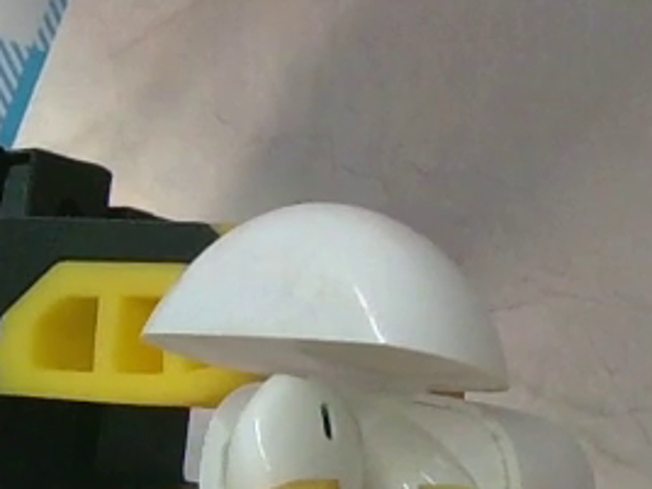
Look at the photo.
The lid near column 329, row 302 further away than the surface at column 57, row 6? no
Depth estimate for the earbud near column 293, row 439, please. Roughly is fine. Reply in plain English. The distance from the camera to the earbud near column 293, row 439 is 10 cm.
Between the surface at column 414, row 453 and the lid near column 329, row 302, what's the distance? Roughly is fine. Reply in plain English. The Euclidean distance from the surface at column 414, row 453 to the lid near column 329, row 302 measures 2 cm.
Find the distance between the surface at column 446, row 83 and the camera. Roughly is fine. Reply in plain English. Along the camera's viewing axis, the surface at column 446, row 83 is 40 cm out.
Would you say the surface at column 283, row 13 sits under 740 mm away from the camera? yes
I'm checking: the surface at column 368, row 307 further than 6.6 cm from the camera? yes
